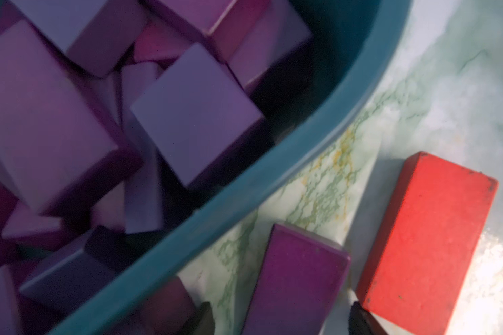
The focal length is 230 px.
Query: If this photo were flipped vertically, which side would the cube located at (418, 263) be on, right or left?
Result: Right.
Query: If the cube located at (418, 263) must leave the photo by the nearest side, which way does it travel, left or right?
Result: Right.
